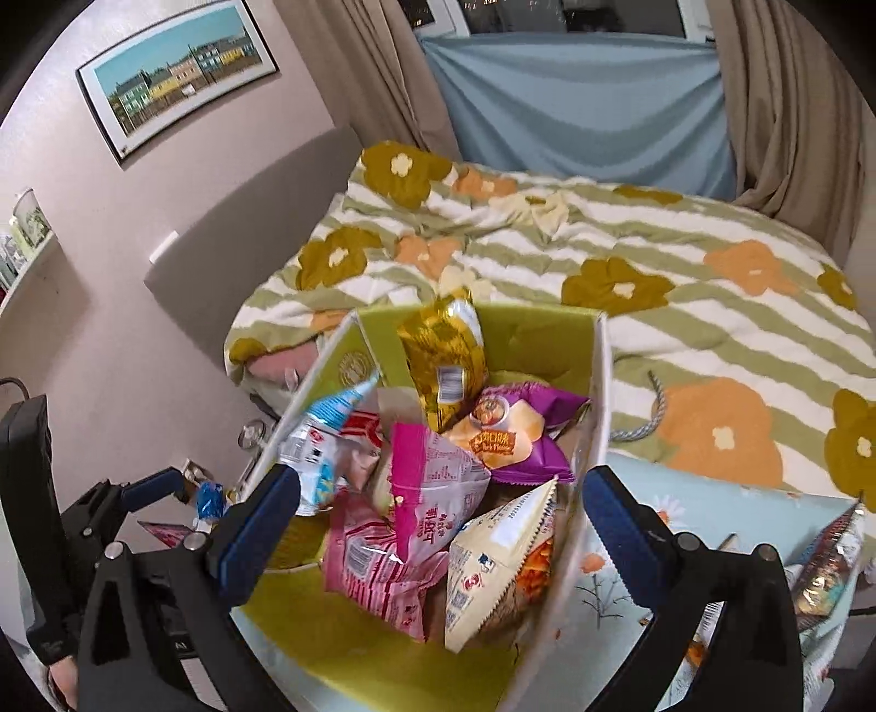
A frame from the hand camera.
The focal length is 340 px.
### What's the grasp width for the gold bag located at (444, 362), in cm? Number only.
6.3

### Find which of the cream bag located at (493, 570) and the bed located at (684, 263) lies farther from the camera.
bed

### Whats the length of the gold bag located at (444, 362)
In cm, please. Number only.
9.6

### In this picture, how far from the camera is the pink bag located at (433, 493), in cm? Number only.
21.3

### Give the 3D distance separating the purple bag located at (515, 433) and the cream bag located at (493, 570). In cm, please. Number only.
10.5

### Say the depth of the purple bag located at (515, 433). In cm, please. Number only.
24.6

